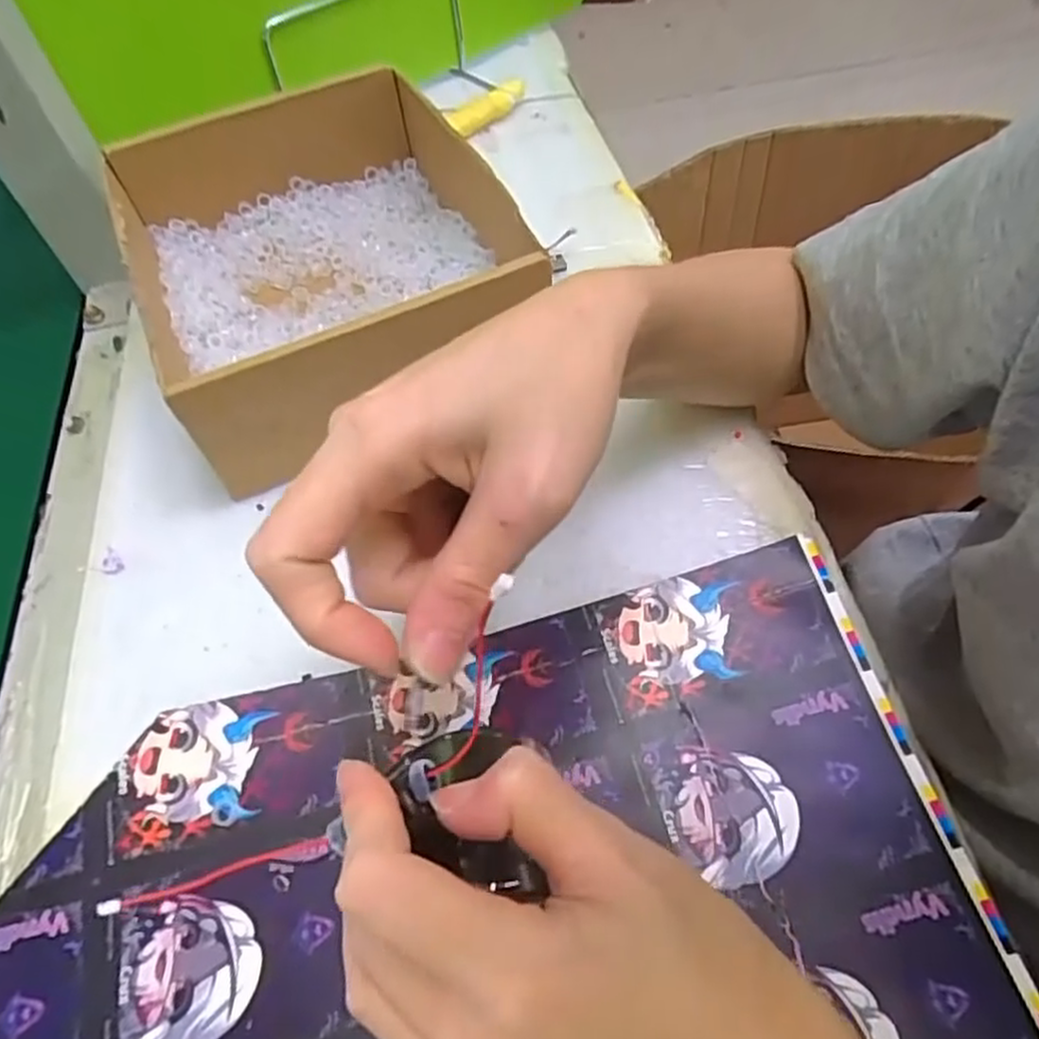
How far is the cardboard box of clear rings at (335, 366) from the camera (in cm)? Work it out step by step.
Edge pixels: (163, 395), (487, 163)
True size ≈ 20.9 cm
Size in pixels = √((487 − 163)² + (395 − 163)²) = 398 px
Focal length ≈ 730 px
Depth = focal length × true size ÷ size in pixels = 730 × 20.9 ÷ 398 = 38.3 cm
